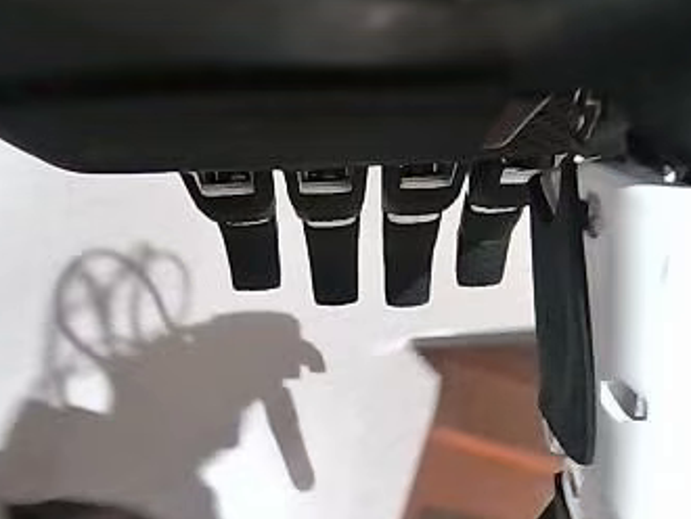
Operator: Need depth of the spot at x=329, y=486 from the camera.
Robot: I'd estimate 22.3 inches.
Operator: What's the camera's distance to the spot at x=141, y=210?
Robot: About 23.3 inches.
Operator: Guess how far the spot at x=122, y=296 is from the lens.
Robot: About 22.4 inches from the camera.
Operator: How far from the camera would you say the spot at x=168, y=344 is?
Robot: Around 22.3 inches.
